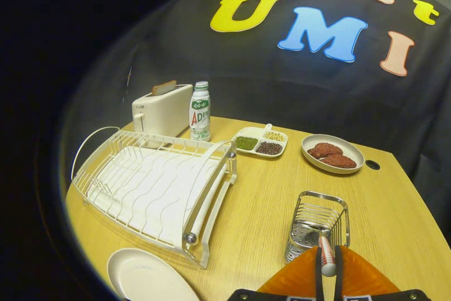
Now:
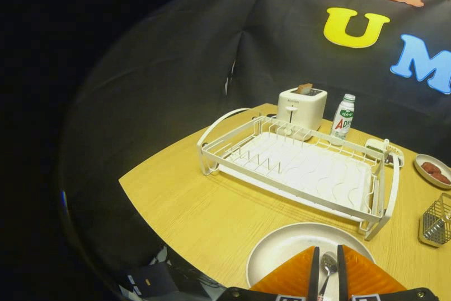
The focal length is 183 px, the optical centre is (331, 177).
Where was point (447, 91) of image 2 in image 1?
[350, 59]
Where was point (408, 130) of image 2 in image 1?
[305, 110]
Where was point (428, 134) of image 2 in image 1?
[331, 110]
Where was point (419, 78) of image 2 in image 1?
[314, 49]
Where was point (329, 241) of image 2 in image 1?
[158, 272]
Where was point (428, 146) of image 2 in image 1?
[331, 123]
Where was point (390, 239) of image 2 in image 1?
[241, 260]
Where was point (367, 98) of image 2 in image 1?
[252, 82]
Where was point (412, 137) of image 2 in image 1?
[310, 116]
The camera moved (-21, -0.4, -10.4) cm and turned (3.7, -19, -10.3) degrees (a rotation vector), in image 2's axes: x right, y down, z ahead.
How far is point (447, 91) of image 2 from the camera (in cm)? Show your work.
Same point in image 1: (350, 59)
Lens distortion: too large to triangulate
Depth ≈ 71.7 cm
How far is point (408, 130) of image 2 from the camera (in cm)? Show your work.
Same point in image 1: (305, 110)
Lens distortion: too large to triangulate
Depth ≈ 88.0 cm
